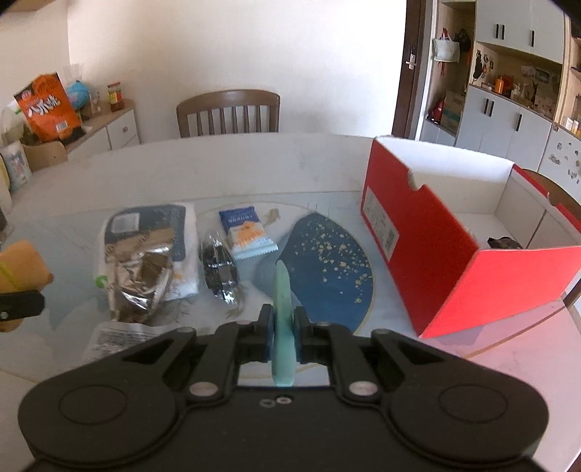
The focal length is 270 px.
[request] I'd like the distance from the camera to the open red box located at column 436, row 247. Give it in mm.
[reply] 190
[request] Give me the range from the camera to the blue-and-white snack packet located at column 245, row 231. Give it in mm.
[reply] 300
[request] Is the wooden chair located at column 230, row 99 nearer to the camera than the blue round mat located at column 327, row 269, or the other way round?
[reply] blue round mat
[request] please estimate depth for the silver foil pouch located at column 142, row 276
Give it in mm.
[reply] 202
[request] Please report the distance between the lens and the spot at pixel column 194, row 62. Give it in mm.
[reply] 929
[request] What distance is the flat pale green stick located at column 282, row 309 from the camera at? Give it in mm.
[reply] 136
